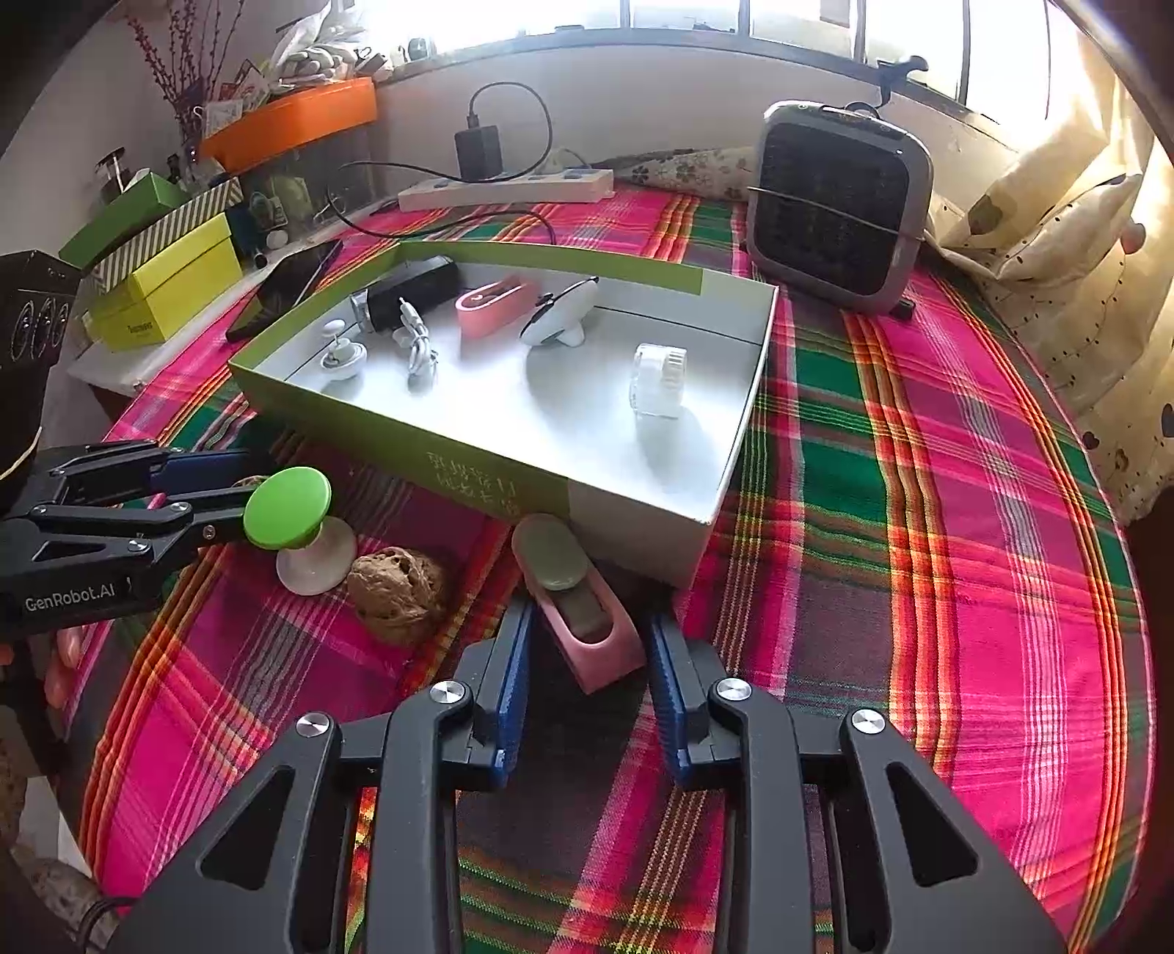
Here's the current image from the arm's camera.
Q: So to get the pink clip located at (486, 310) to the plaid cloth located at (919, 551), are we moving it closer to the camera or farther from the camera?
A: closer
Q: Versus the pink-and-mint clip located at (596, 637), is the plaid cloth located at (919, 551) further right or further left in the image?
A: right
Q: Could you check if the pink clip located at (486, 310) is to the left or right of the plaid cloth located at (919, 551) in this image?
A: left
Q: From the camera's viewpoint, does the pink-and-mint clip located at (596, 637) sit closer or farther than the pink clip located at (486, 310)?
A: closer
Q: Is the pink-and-mint clip located at (596, 637) narrow enough to grasp if the fingers open to 0.04 m? Write 1 for yes and 0 for no.
A: 1
Q: Considering only the image's vertical axis, to reach the pink clip located at (486, 310), which way does the pink-and-mint clip located at (596, 637) need to move?
A: up
Q: Considering only the image's vertical axis, to reach the pink clip located at (486, 310), which way does the plaid cloth located at (919, 551) need to move?
A: up
